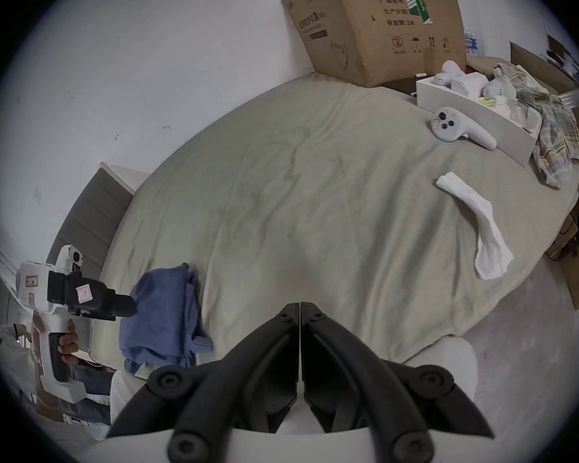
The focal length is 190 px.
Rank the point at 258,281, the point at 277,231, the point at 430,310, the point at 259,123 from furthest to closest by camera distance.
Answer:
the point at 259,123 > the point at 277,231 > the point at 258,281 > the point at 430,310

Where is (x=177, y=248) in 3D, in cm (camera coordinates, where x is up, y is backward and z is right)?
(-3.7, -35.7, -24.1)

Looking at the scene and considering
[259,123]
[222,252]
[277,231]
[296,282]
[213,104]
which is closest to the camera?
[296,282]

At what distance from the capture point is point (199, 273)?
0.945ft

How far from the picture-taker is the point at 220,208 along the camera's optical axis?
0.358 m

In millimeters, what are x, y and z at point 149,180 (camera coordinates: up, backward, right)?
(313, -939, -891)

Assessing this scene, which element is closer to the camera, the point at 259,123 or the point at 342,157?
the point at 342,157

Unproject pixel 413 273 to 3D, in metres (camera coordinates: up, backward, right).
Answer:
(-0.044, -0.160, 0.125)

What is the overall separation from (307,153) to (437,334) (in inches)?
13.59

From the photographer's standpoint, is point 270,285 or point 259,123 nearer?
point 270,285

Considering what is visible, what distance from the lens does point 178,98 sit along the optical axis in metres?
0.766

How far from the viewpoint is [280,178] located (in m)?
0.327

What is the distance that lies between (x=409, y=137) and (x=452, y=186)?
14.0cm

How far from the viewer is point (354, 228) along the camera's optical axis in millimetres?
217

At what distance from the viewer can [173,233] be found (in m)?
0.400

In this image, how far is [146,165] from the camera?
101.3 cm

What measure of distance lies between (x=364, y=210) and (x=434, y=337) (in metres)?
0.169

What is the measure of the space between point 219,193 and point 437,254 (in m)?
0.405

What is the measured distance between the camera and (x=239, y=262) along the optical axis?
26.3 centimetres

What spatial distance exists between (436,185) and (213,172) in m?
0.500

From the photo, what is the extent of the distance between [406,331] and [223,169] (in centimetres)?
49.9

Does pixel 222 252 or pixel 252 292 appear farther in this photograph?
pixel 222 252

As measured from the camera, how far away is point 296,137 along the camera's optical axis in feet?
1.273
